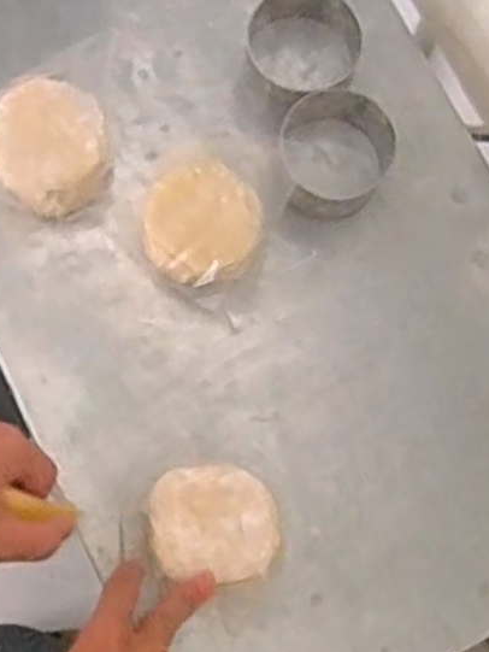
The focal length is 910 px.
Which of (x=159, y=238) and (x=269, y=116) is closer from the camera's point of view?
(x=159, y=238)

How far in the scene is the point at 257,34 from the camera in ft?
2.259

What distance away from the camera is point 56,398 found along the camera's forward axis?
0.620m

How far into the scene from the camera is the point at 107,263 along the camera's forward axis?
64.4cm

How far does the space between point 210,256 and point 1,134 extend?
16.4 cm

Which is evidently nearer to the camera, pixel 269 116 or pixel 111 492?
pixel 111 492

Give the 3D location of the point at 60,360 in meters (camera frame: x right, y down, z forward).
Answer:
(-0.128, 0.024, 0.626)

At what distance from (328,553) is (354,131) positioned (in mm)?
299

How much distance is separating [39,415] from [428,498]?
27.2 cm

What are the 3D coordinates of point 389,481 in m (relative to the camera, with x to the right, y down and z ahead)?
(0.099, 0.106, 0.626)

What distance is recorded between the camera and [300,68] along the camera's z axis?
2.283ft

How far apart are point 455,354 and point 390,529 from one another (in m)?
0.134

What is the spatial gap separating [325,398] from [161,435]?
4.64 inches

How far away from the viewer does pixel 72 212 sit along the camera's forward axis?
0.645 meters

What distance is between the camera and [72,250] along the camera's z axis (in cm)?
65.0

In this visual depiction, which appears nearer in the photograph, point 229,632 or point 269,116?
point 229,632

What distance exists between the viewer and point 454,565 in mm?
612

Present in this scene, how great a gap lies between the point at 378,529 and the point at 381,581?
0.110ft

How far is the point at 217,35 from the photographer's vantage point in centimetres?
69.8

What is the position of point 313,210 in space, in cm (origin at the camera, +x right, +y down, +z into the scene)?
(5.0, -8.5, 66.4)

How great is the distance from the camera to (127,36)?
2.263 ft
